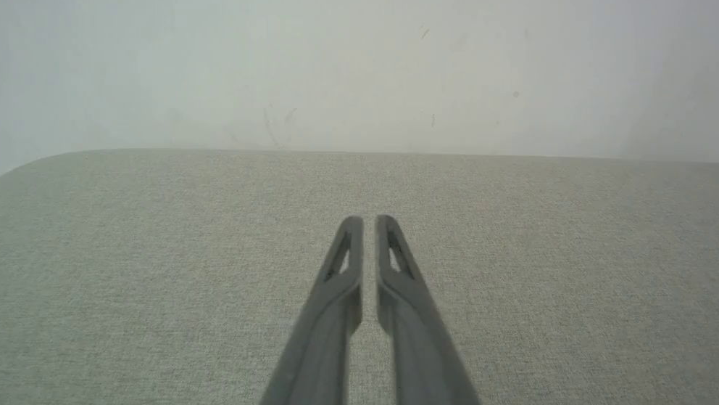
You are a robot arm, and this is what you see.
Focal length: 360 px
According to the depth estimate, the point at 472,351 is 20.8cm from the camera.
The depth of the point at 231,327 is 22.3cm.
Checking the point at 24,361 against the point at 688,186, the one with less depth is the point at 24,361.
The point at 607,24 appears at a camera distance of 47.6cm.
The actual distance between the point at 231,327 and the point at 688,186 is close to 45.6cm.
